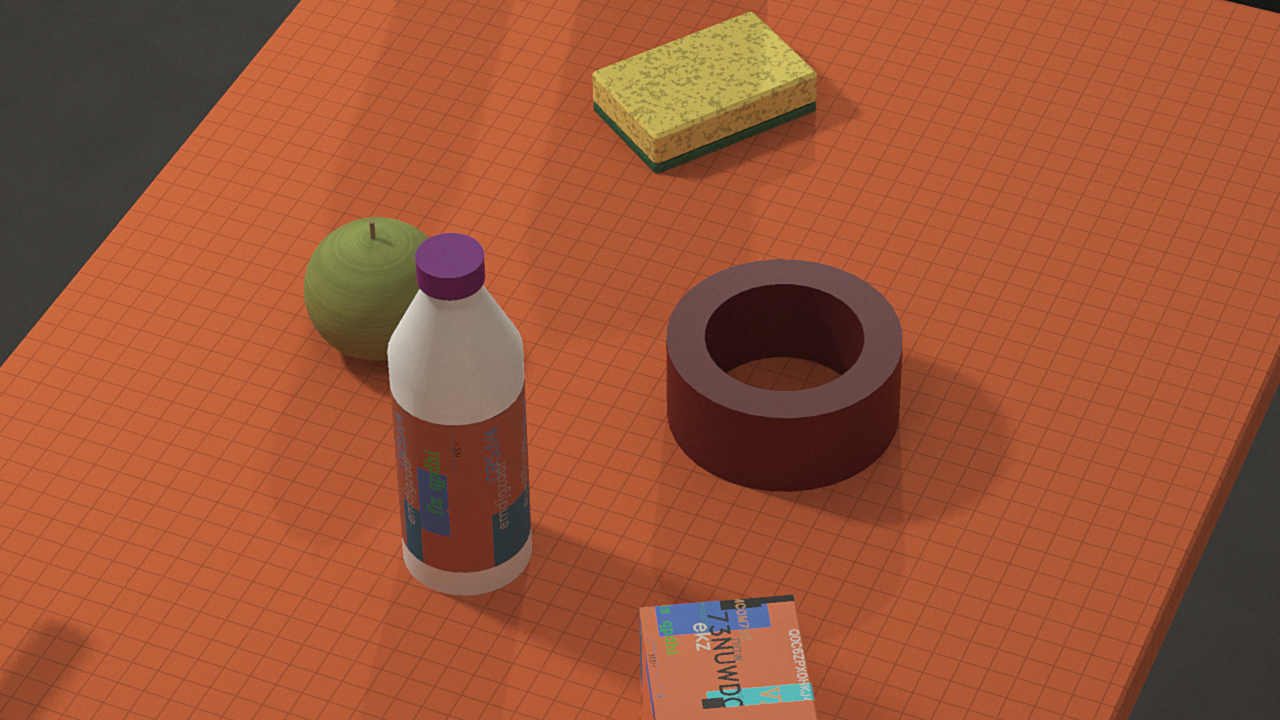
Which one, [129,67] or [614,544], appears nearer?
[614,544]

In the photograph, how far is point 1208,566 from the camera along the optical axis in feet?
9.28

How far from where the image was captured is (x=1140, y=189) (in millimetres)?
1931

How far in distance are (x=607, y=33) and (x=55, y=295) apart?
3.754 feet

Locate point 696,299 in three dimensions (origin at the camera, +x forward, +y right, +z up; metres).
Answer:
(1.800, 0.027, 0.029)

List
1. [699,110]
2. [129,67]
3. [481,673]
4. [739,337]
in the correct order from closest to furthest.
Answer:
[481,673], [739,337], [699,110], [129,67]

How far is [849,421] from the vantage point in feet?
5.74

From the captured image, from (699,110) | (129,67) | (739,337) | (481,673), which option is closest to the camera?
(481,673)

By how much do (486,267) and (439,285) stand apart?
0.28 metres

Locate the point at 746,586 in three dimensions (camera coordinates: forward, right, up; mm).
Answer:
(1725, 49, -104)

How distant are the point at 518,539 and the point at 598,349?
159mm

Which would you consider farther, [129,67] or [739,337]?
[129,67]

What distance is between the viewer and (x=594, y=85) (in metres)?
1.97

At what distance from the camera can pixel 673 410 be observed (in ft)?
5.86

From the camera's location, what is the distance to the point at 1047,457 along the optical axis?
178.6 cm

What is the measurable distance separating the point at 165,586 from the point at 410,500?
0.13 metres

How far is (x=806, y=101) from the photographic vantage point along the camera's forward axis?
1971 millimetres

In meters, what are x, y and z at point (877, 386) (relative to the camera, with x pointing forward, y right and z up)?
(1.753, 0.111, -0.012)

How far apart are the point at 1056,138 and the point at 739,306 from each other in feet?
0.81

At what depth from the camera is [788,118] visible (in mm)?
1972

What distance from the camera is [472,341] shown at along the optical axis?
5.357ft

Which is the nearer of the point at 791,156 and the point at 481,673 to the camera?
the point at 481,673

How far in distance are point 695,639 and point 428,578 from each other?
0.859 ft
